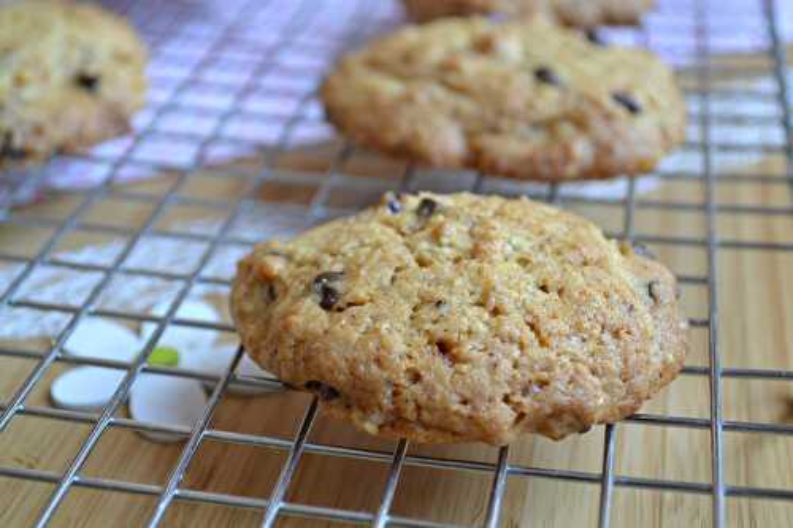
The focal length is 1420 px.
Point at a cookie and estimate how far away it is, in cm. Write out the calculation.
Position in the image: (463, 321)
Edges: (232, 305), (682, 333)
Size in the image = sqrt((682 - 232)^2 + (333 - 305)^2) = 451 px
Actual size ≈ 7.5 cm
Distance from the camera = focal length * actual size / size in the image = 1420 * 7.5 / 451 = 23.6 cm
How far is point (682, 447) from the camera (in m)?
0.247
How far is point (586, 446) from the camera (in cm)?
24.7
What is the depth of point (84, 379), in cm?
26.1
